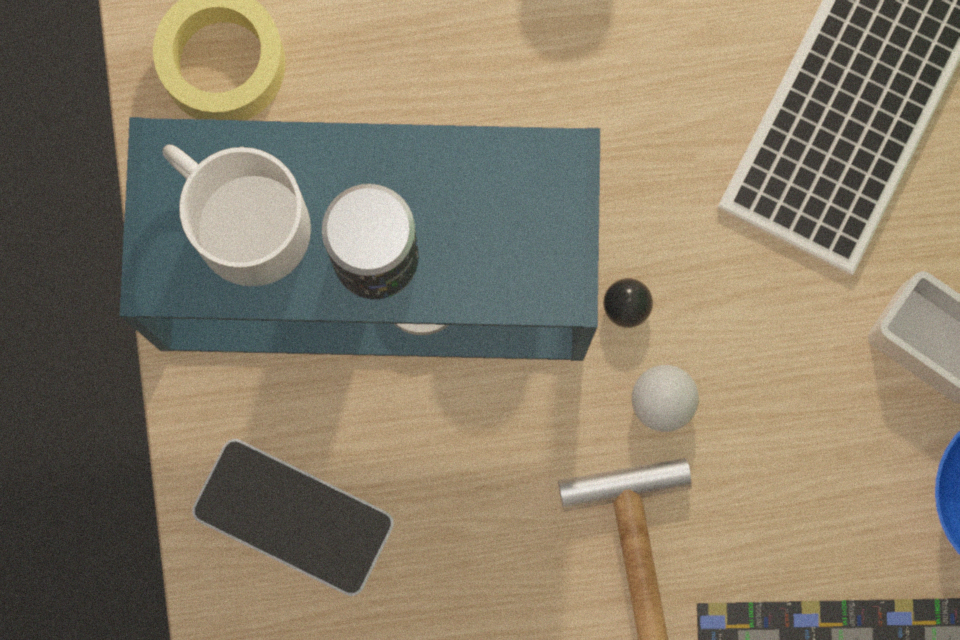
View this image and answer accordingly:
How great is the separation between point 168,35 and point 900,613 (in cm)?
79.2

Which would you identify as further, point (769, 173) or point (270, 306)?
point (769, 173)

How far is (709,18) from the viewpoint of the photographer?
187.7cm

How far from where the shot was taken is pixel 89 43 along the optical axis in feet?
8.815

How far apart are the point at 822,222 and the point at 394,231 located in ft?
1.588

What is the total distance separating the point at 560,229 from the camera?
1.634 meters

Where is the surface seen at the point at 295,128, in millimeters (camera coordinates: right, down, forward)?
(-143, -148, 1645)

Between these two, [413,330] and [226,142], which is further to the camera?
[413,330]

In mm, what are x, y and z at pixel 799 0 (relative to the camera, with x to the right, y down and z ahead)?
(282, -282, 1879)

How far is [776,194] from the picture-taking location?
183.7 cm

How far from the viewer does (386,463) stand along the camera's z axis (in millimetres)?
1820

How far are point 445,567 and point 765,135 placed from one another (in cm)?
46.4

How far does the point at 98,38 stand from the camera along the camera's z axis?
8.819ft

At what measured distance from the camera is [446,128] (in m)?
1.645

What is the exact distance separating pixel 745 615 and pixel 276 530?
40.2 centimetres

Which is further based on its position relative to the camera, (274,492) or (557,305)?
(274,492)

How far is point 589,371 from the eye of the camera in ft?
6.010
